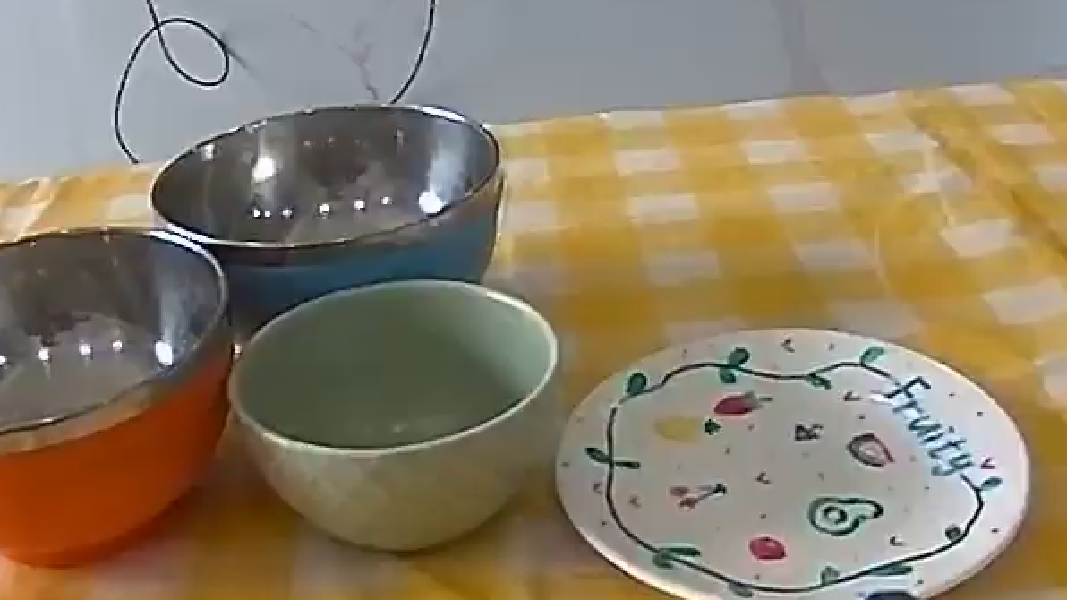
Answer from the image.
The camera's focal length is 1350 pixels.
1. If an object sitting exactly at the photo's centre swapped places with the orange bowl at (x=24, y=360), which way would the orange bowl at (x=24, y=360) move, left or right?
Right.
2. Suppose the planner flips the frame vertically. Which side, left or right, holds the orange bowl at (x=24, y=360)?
Left.
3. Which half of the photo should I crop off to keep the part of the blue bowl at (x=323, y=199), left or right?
Right.
